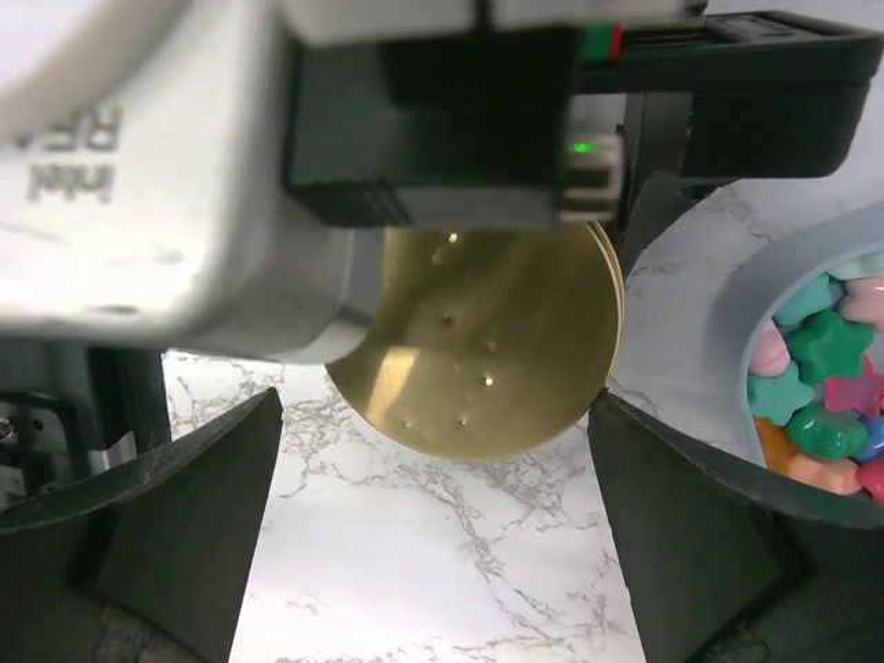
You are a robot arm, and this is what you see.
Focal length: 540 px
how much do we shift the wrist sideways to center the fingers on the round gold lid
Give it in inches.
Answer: 0.6 inches right.
